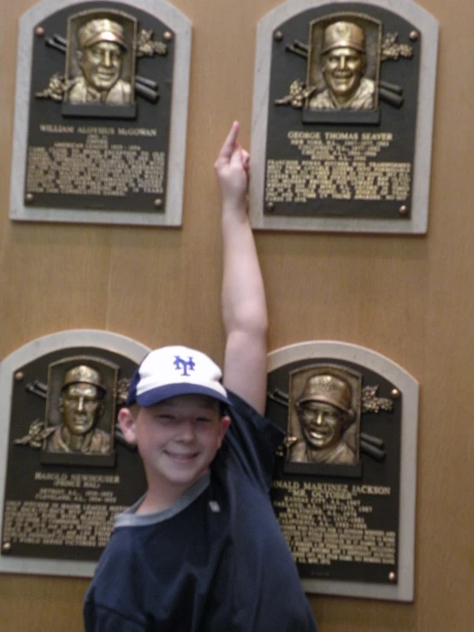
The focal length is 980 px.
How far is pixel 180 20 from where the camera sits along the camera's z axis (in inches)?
114

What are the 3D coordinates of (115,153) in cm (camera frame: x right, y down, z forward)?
(-35, -48, 288)

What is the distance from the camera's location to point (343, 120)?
2.79 metres

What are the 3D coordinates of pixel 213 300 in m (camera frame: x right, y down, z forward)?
(-0.07, -0.04, 2.86)

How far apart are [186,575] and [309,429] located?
61cm

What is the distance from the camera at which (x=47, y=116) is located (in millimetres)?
2910

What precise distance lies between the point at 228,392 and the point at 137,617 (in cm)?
65

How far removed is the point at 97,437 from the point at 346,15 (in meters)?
1.40

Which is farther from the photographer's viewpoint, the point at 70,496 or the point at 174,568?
the point at 70,496

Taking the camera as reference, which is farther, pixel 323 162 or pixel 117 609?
pixel 323 162

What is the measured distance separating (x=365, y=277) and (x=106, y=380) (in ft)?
2.63

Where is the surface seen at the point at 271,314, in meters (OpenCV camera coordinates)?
(0.10, 0.00, 2.83)

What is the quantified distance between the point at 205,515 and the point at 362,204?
99cm

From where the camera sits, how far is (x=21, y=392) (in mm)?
2869

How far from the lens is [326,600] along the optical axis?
8.98 feet

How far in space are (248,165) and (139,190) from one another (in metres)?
0.33

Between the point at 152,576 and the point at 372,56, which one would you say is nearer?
the point at 152,576

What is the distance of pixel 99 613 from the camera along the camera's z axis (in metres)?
2.28

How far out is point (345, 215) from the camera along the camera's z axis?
2.80 metres

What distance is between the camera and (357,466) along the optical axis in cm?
272

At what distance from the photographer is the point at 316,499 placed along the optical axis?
274 centimetres
